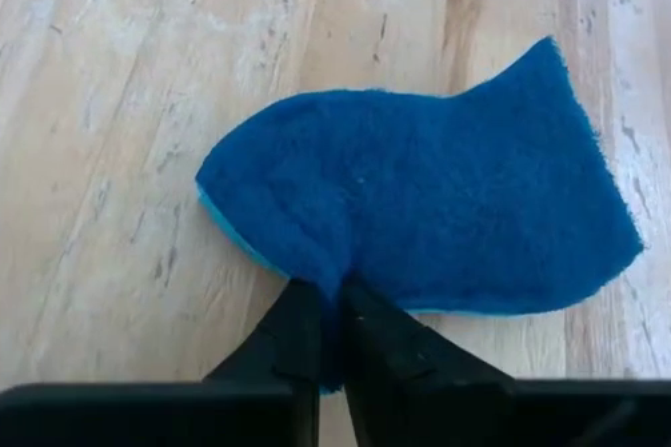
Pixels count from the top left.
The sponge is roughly 0.058 meters across.
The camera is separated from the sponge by 0.110 meters.
